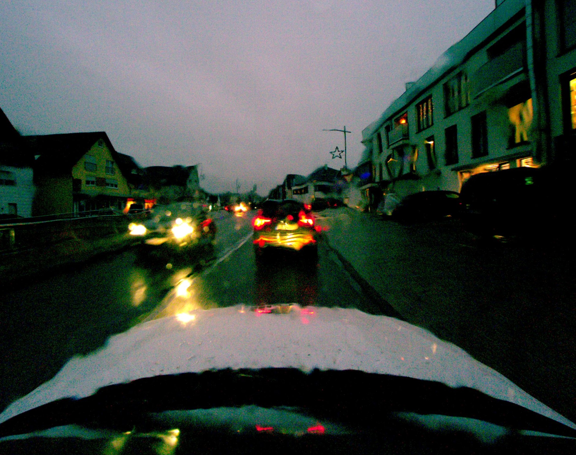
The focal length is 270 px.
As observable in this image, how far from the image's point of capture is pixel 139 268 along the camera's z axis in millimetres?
6740

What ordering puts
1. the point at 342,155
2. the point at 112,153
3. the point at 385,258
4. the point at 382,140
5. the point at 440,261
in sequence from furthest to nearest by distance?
the point at 112,153
the point at 382,140
the point at 342,155
the point at 385,258
the point at 440,261

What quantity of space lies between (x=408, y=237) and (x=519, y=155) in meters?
8.24

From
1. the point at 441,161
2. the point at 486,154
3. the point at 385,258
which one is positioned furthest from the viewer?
the point at 441,161

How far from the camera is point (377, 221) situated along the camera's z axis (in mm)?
17204

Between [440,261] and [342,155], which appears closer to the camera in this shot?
[440,261]

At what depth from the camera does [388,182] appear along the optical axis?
25.1m

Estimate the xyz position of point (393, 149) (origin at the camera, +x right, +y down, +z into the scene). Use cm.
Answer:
(1009, -744, 2650)

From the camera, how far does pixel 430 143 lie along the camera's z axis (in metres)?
21.3

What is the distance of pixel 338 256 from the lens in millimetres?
7737

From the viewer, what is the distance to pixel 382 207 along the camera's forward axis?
17.6 m

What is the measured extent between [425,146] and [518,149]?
8.35m

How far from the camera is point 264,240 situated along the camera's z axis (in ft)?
24.0

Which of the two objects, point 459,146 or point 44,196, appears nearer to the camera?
point 459,146

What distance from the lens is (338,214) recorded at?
27.2 meters

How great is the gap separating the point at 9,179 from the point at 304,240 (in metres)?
34.4

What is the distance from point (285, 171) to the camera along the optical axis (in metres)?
7.29

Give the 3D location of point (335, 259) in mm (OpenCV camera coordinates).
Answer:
(1230, 815, 7472)

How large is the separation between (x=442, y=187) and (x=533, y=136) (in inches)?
313

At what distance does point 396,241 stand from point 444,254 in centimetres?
235

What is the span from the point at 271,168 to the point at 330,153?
2064 cm

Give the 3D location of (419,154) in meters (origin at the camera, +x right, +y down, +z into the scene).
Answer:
(10.58, -5.90, 22.58)

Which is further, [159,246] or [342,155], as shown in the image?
[342,155]
